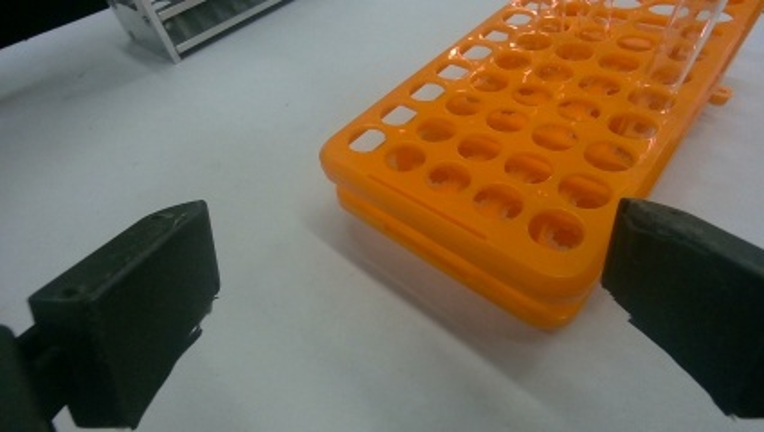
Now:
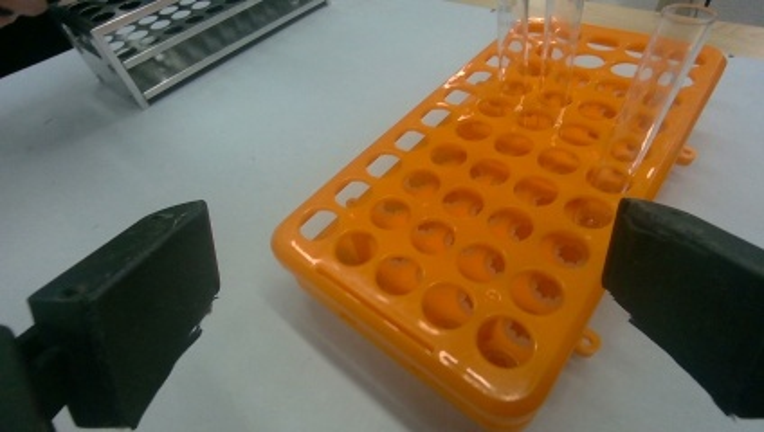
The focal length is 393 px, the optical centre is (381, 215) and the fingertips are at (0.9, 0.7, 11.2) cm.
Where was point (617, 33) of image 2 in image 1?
out of view
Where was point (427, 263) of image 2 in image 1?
[476, 169]
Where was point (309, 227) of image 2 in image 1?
[357, 143]
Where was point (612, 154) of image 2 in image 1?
[653, 78]
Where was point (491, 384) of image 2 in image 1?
[541, 264]
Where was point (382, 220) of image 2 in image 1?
[429, 135]
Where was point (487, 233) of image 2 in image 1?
[532, 143]
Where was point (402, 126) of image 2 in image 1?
[444, 60]
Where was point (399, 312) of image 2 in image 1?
[450, 208]
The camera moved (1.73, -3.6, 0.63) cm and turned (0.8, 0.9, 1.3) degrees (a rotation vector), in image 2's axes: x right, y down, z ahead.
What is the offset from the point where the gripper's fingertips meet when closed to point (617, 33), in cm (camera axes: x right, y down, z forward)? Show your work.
Same point in image 1: out of view, so can't triangulate
Depth by eye: about 24.5 cm
Right of the camera: about 14.9 cm
Down from the camera: about -11.5 cm
Offset = (right, down, depth) - fingertips = (14.9, -11.5, 24.5) - (0.9, 0.7, 11.2) = (14.0, -12.2, 13.3) cm
Between the fingers? no
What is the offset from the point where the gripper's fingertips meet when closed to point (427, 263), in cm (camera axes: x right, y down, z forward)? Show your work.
Same point in image 1: (476, 169)
Lens distortion: small
Corrected for the turn = (476, 169) rotated by (-0.8, -0.9, -1.3) degrees = (468, 173)
Parallax in y = 173 - 263 = -90 px
Pixels from centre = 173 - 215 = -42 px
Depth = (focal length * move down - pixels from centre * move ahead) / parallax = (393 * (-3.6) - (-42) * 0.63) / (-90) = (-1414.8 - (-26.46)) / (-90) = -1388.34 / (-90) = 15.4 cm
Right of the camera = (x - centre x) * depth / focal length = (427 - 381) * 15.4 / 393 = 1.8 cm
Down from the camera = (y - centre y) * depth / focal length = (263 - 215) * 15.4 / 393 = 1.9 cm
Offset = (right, down, depth) - fingertips = (1.8, 1.9, 15.4) - (0.9, 0.7, 11.2) = (0.9, 1.2, 4.2) cm
Between the fingers? no
